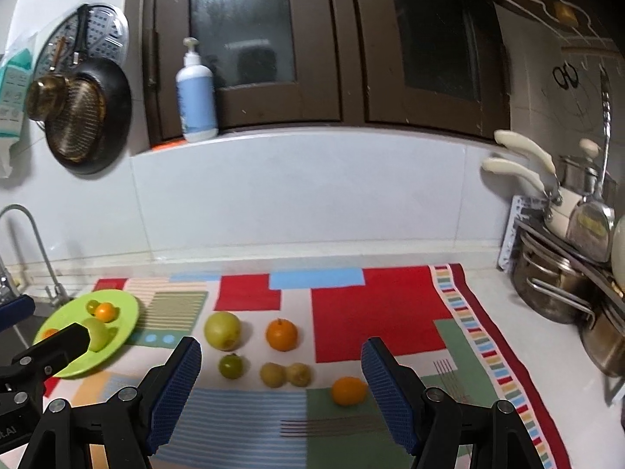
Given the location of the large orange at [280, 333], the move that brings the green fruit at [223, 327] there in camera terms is 7.0 cm to the right, 0.6 cm down and 0.1 cm forward.
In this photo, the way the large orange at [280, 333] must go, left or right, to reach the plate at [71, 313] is left.
